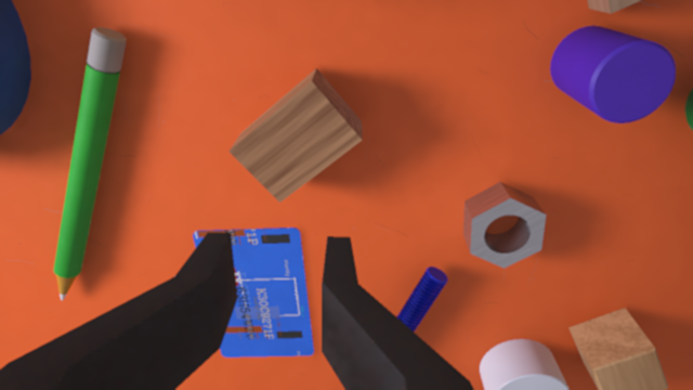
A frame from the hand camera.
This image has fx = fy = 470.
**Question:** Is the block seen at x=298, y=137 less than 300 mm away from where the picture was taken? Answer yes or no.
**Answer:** Yes

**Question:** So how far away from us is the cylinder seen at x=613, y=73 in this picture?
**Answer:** 155 mm

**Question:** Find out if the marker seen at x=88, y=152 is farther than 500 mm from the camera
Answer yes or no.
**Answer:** No

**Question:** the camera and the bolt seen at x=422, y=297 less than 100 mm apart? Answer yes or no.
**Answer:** No

